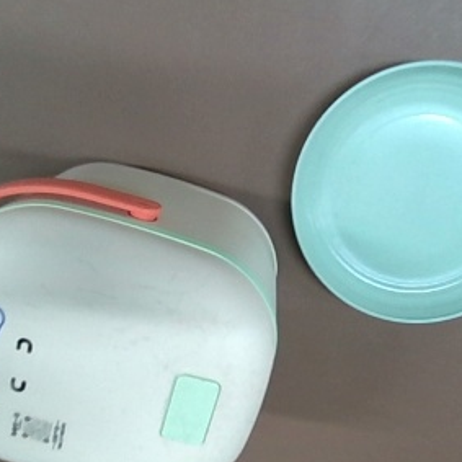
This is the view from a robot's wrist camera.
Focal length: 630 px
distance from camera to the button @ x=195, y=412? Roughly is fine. 35 cm
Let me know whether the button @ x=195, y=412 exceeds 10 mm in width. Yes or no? yes
